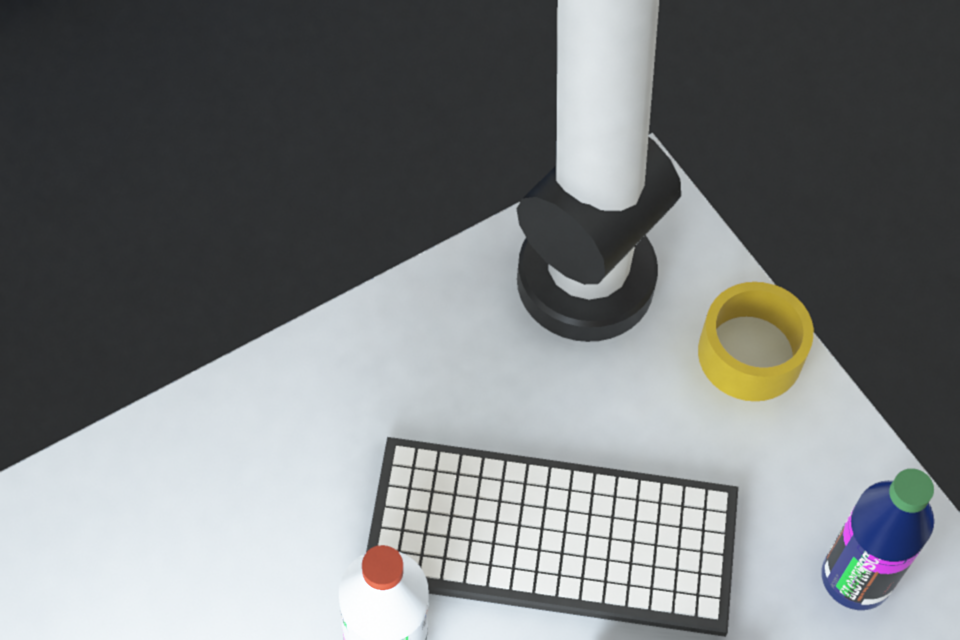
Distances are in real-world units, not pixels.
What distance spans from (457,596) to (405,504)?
89 millimetres

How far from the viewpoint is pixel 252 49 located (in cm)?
250.6

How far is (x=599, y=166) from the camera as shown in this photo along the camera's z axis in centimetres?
135.5

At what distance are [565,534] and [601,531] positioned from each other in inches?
1.18

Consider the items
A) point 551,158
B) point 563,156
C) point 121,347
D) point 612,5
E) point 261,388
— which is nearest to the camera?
point 612,5

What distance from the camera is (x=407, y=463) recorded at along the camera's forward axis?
146.5 cm

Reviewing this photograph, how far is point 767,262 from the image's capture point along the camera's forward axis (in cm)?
236.2

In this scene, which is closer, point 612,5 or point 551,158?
point 612,5

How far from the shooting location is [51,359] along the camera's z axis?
225.6 centimetres

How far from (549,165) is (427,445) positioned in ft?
3.32

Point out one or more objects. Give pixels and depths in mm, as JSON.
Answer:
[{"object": "keyboard", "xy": [560, 535], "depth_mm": 1439}]

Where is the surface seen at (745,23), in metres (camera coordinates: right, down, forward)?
(0.391, -0.436, 2.558)

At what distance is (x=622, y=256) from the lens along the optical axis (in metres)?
1.43

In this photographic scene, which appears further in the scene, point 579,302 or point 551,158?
point 551,158

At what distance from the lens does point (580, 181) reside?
1.38 meters

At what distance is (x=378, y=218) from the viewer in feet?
7.79

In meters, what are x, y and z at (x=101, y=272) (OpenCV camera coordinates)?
(-0.505, -0.063, 2.320)

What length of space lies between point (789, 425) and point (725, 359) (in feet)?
0.28
